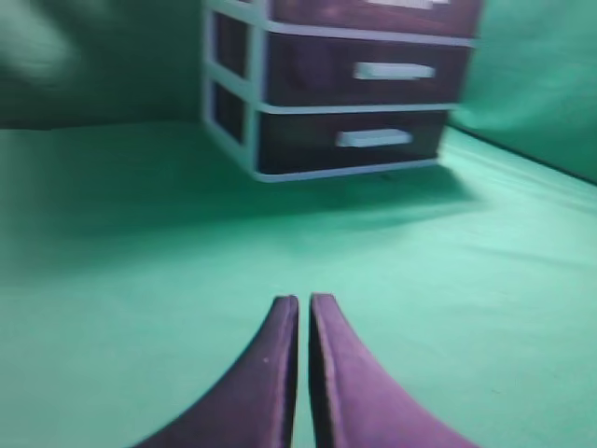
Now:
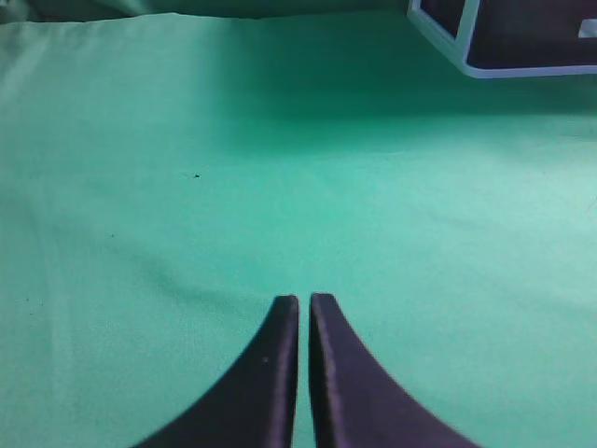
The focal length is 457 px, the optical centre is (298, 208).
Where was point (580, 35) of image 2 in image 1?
[337, 144]
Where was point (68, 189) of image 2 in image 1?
out of view
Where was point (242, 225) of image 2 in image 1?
[17, 366]
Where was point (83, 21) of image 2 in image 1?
out of view
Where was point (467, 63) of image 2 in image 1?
[256, 170]
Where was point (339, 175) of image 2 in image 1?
[134, 290]
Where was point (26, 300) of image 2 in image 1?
out of view
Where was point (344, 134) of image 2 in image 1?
[141, 246]
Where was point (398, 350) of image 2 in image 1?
out of view
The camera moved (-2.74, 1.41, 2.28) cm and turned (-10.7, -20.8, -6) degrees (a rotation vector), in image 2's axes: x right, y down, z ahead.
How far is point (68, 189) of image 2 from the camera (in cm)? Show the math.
Same point in image 1: out of view, so can't triangulate
Depth ≈ 36.3 cm
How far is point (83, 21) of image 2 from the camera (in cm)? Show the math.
Same point in image 1: out of view, so can't triangulate
Depth ≈ 65.5 cm
